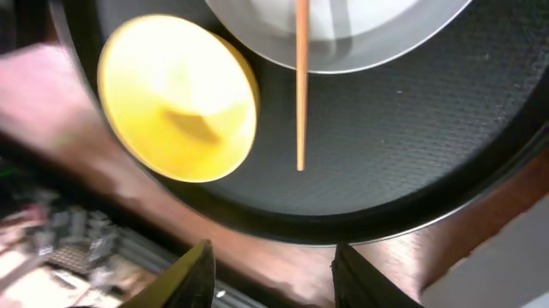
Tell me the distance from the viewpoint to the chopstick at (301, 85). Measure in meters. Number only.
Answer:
0.195
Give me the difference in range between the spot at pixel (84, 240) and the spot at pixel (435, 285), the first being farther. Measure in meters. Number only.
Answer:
0.076
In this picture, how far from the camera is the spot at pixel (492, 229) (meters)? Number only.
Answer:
0.231
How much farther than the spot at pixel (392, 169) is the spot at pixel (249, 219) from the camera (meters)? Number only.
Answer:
0.056
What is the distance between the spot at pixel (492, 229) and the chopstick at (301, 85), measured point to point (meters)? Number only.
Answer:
0.202
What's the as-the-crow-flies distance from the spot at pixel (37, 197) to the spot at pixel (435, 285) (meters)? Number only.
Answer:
0.443
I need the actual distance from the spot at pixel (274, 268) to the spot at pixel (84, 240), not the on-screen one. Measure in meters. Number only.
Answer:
0.238
